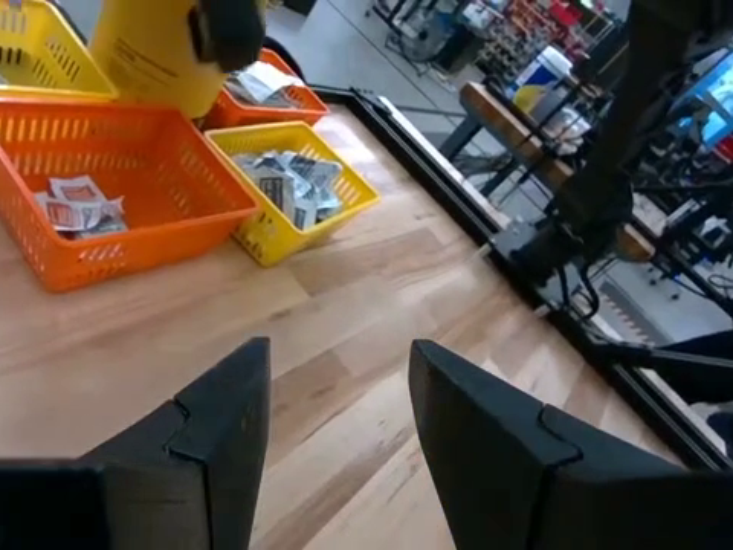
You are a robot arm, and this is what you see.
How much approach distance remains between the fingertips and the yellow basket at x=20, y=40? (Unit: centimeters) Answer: 31.8 cm
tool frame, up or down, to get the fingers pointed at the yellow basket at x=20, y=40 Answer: up
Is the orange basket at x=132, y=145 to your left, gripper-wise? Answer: yes
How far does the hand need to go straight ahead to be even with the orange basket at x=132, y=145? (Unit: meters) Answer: 0.285 m
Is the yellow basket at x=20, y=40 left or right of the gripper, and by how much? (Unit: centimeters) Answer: 22.0 cm left
